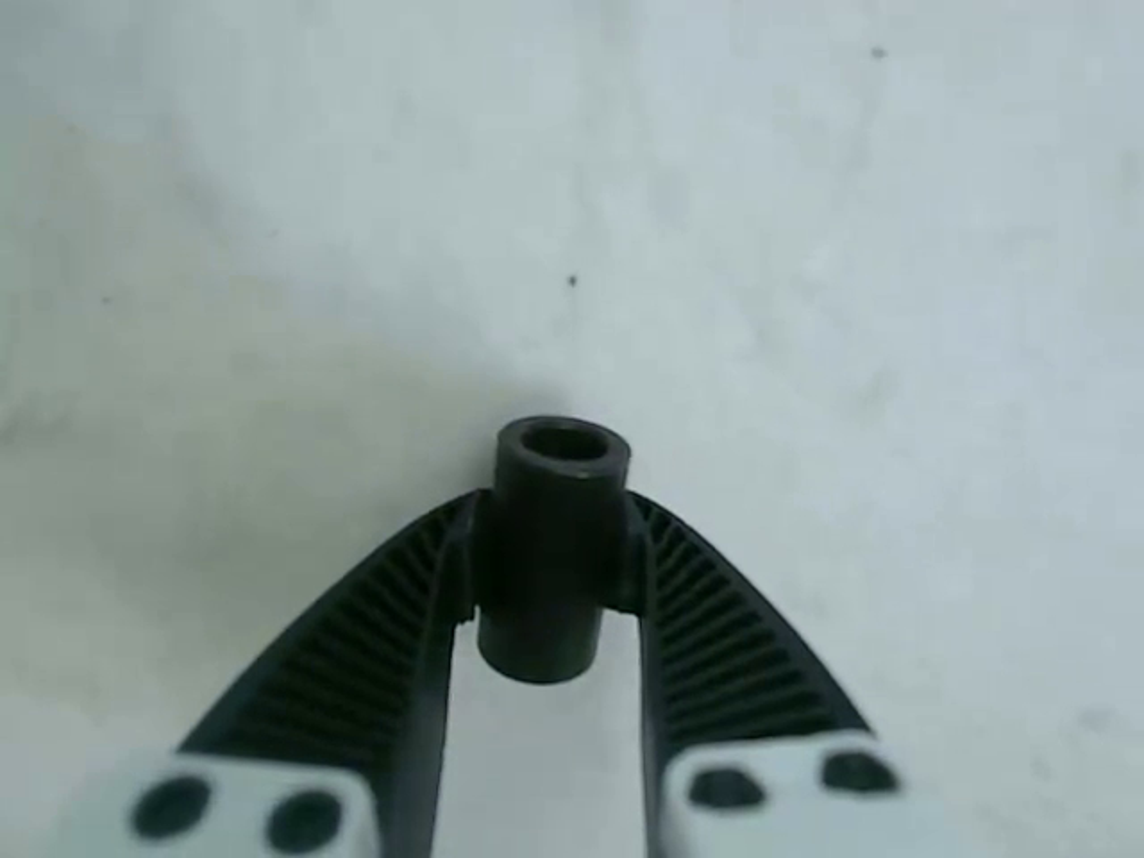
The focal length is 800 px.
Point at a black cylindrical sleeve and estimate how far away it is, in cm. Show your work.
Pixel: (555, 590)
Edges: (537, 681), (569, 418)
Size in pixels = sqrt((569 - 537)**2 + (681 - 418)**2) = 265 px
Actual size ~ 4.0 cm
Distance from the camera = focal length * actual size / size in pixels = 800 * 4.0 / 265 = 12.1 cm
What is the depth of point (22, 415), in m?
0.122
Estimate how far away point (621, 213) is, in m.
0.114
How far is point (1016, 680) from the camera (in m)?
0.139
